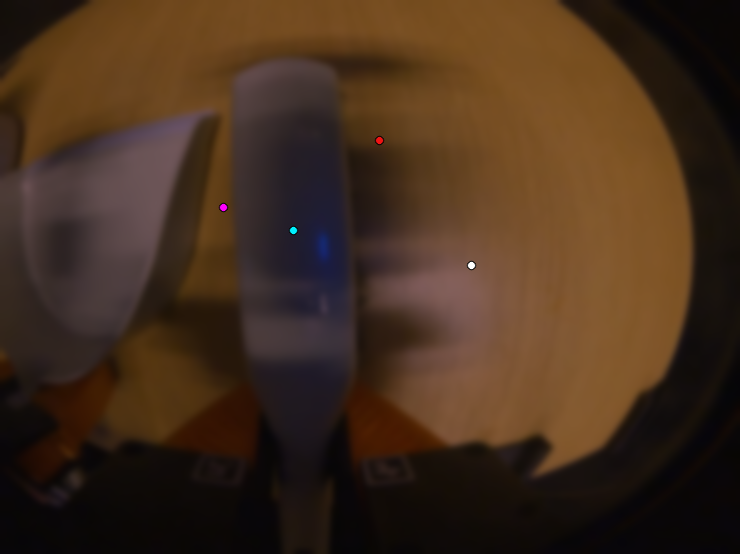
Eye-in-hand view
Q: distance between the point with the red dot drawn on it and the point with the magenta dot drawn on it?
81 millimeters

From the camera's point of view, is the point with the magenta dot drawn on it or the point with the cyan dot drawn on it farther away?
the point with the magenta dot drawn on it

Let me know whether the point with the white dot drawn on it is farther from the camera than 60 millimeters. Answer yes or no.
yes

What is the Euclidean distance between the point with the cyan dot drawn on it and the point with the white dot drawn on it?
88 millimeters

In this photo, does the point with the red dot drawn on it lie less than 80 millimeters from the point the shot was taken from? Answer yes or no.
no

